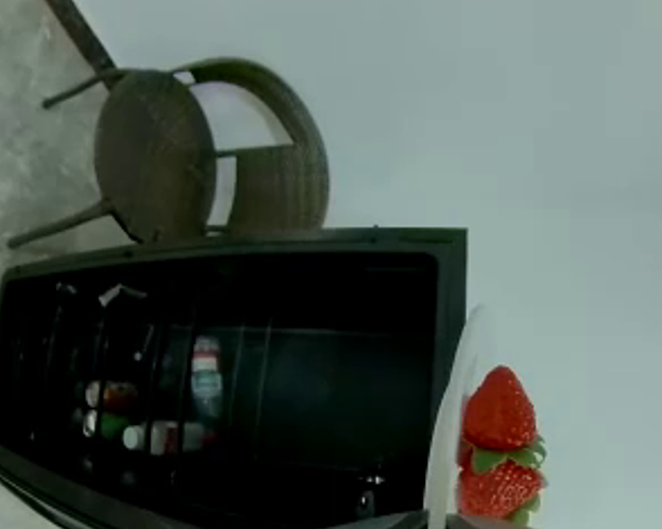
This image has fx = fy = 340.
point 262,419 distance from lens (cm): 65.5
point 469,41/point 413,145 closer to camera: point 469,41
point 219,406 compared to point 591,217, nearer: point 219,406
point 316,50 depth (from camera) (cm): 84.5
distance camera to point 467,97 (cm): 83.8
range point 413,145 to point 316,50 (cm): 37.0
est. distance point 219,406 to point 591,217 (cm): 118.1
